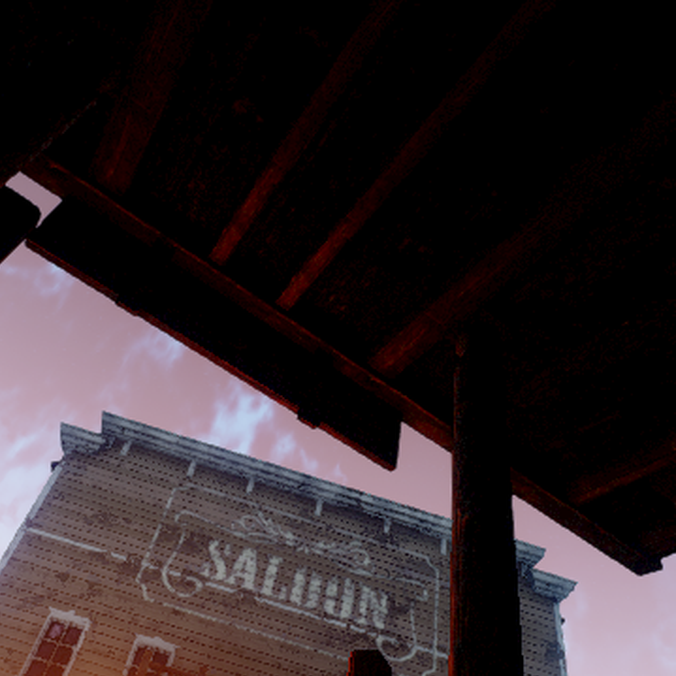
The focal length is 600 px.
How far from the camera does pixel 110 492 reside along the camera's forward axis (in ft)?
48.5

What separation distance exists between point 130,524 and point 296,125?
1396 centimetres

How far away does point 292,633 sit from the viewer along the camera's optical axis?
1338 cm

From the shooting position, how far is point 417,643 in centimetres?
1419

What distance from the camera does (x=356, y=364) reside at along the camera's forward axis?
3124 millimetres

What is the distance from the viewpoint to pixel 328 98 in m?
2.41

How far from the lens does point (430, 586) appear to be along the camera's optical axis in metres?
15.5

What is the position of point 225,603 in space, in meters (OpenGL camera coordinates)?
(-2.70, -6.37, -13.43)

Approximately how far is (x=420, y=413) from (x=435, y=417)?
8cm

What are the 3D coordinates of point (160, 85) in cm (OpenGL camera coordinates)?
(-70, 96, -246)

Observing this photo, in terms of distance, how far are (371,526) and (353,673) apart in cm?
1452

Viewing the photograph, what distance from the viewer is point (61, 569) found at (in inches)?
506

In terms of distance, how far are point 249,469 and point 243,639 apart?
4.77 meters

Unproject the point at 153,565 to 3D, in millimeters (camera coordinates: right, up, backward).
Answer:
(-4483, -5544, -13598)

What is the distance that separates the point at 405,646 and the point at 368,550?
2.67m

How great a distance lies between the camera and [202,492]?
15.6m

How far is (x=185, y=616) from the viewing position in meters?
12.9
